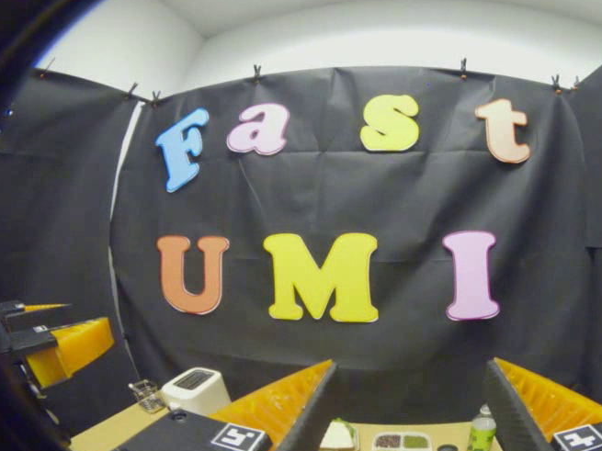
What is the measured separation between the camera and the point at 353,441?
590mm

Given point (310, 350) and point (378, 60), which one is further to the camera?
point (378, 60)

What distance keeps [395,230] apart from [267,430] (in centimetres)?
83.6

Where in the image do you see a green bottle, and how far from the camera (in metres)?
[480, 434], 0.398 metres

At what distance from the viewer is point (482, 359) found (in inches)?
27.85

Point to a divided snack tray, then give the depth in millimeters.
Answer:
[401,448], 527 millimeters

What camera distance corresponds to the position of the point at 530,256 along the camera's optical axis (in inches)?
27.55

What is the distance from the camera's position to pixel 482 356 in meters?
0.708

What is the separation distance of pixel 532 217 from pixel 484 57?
824 millimetres

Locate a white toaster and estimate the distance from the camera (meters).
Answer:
[196,389], 0.694 meters

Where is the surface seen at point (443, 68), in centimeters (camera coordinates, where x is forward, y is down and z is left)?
(90.2, -71.3, -47.3)

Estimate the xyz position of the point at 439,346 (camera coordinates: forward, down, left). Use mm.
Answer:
(757, 425, -401)

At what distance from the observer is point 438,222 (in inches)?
32.06

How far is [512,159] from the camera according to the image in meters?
0.760

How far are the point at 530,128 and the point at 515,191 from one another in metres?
0.305

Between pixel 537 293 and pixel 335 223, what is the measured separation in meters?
0.692

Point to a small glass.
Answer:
(143, 391)

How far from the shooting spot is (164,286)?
1.010 meters

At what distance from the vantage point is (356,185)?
91.5 cm

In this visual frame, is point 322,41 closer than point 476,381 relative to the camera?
No
